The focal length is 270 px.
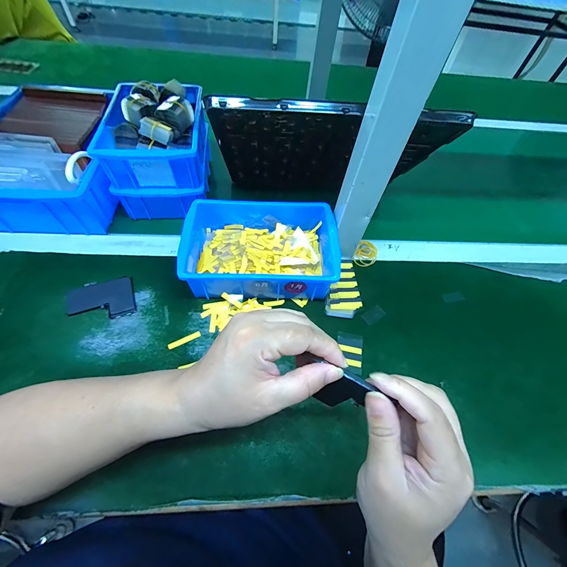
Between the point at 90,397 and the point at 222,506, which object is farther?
the point at 222,506

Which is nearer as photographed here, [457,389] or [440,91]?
[457,389]

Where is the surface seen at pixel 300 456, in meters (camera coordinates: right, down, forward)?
(0.017, 0.179, 0.282)

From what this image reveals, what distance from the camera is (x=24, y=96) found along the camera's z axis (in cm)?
47.1

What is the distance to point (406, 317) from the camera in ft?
1.25

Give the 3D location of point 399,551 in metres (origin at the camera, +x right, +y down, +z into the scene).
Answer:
(0.074, 0.170, 0.173)

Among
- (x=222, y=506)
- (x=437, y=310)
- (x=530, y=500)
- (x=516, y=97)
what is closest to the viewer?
(x=222, y=506)

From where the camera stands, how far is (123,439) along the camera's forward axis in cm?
18.3

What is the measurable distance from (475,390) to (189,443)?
33.8cm

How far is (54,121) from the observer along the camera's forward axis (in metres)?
0.48

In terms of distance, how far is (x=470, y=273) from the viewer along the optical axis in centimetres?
43.3

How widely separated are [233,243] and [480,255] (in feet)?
1.35

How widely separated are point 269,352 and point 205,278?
0.607 ft

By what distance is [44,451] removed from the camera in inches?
7.37

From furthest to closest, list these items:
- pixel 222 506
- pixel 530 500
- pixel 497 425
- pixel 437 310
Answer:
pixel 530 500 > pixel 437 310 > pixel 497 425 > pixel 222 506

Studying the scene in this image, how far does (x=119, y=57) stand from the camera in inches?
30.74

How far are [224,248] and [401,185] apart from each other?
375 millimetres

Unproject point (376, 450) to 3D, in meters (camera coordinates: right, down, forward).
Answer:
(0.061, 0.109, 0.178)

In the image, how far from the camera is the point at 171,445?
0.28 metres

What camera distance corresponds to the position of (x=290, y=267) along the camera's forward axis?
0.39m

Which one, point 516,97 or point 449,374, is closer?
point 449,374

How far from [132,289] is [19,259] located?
176 mm

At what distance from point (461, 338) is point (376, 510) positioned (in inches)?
11.04
